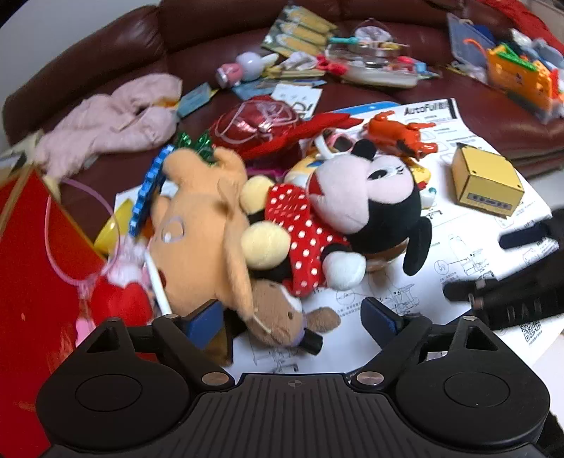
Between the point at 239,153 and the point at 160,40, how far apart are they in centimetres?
76.1

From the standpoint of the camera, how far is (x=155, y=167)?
25.0 centimetres

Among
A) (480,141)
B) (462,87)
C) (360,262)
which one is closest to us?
(360,262)

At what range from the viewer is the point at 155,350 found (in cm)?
8.3

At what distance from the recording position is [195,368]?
6.5 centimetres

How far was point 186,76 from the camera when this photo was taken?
29.04 inches

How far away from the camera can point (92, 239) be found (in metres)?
0.42

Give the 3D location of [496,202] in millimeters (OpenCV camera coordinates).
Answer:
(303, -51, 299)

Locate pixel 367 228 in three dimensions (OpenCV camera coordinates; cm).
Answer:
(5.6, -0.6, 18.8)

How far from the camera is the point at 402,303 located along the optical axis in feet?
0.85

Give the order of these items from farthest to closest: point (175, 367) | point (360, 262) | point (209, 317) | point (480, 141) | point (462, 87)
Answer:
point (462, 87)
point (480, 141)
point (360, 262)
point (209, 317)
point (175, 367)

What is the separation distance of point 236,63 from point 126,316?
757mm

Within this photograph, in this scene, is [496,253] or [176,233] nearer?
[176,233]

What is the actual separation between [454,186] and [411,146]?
0.10 meters

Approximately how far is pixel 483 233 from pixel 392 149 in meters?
0.19

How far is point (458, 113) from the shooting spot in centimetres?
45.7

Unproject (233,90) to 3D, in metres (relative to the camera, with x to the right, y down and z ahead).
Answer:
(-0.171, -0.436, 0.681)

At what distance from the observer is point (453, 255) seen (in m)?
0.28

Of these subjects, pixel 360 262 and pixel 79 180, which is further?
pixel 79 180

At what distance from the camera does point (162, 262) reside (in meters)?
0.19

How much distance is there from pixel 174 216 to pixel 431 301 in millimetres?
273

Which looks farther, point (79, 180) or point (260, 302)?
point (79, 180)

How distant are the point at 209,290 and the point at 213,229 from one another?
0.04 meters
